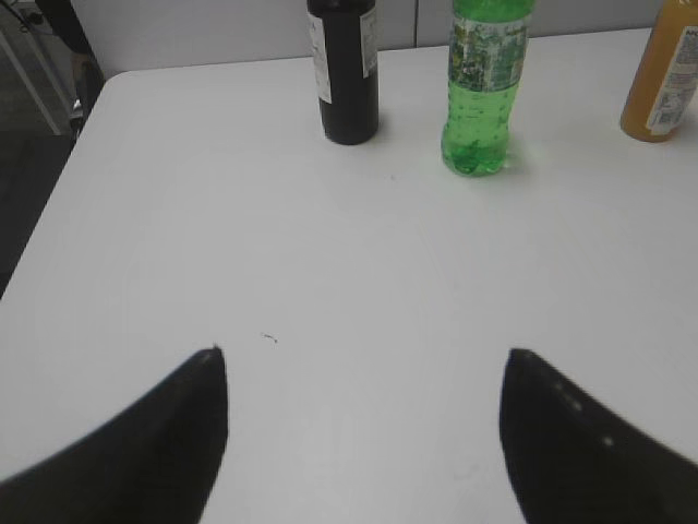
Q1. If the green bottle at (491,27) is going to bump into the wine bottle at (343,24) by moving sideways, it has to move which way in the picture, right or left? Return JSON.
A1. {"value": "left"}

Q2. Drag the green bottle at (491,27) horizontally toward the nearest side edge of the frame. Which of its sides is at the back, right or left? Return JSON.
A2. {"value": "left"}

